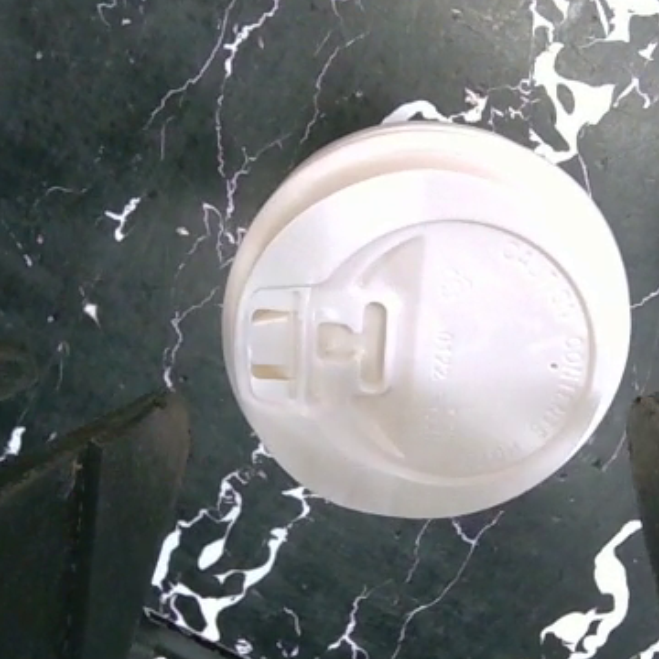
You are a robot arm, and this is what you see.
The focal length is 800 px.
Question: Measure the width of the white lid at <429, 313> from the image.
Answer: I'd estimate 8.4cm.

